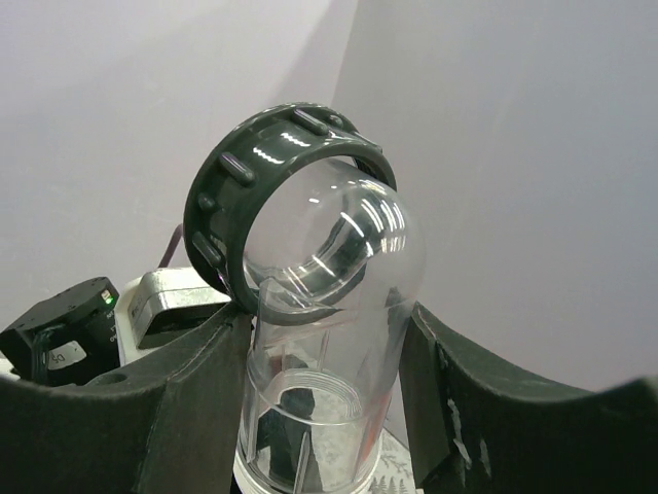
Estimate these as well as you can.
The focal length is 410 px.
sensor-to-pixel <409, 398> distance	120 mm
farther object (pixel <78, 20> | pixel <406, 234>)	pixel <78, 20>
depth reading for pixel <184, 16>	644 mm
